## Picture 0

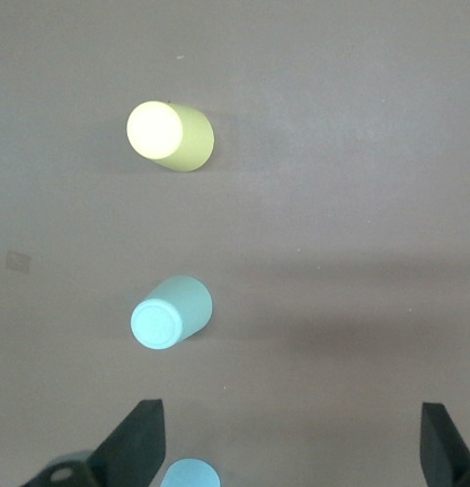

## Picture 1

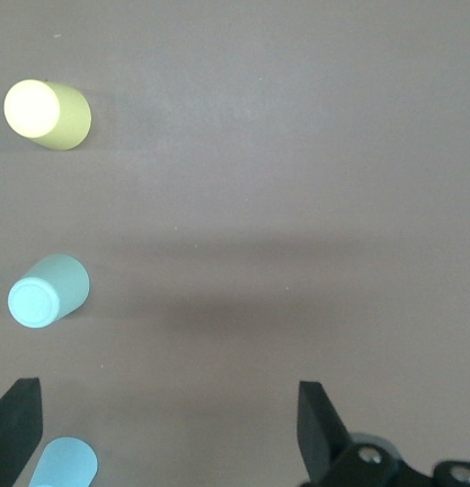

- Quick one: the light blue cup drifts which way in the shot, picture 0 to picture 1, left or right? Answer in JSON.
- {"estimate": "left"}
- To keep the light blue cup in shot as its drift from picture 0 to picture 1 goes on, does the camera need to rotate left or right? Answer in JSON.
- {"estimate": "left"}
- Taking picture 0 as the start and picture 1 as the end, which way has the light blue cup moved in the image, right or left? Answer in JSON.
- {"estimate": "left"}
